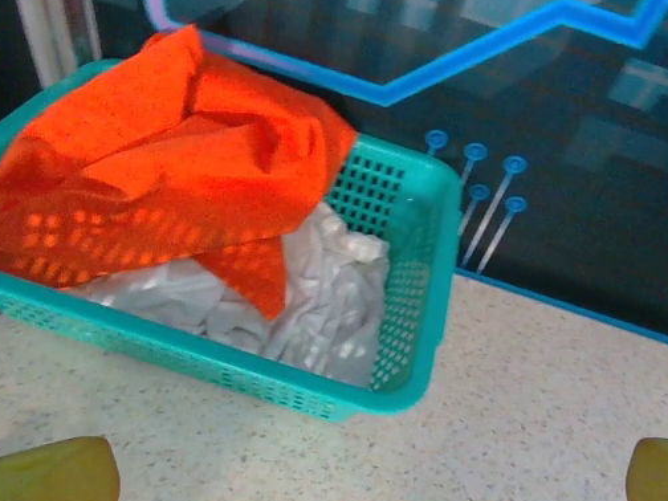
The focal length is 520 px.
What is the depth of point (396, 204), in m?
0.494
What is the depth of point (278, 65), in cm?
44.5
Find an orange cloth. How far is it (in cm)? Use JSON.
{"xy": [183, 154], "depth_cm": 38.6}
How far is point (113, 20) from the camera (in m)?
0.453
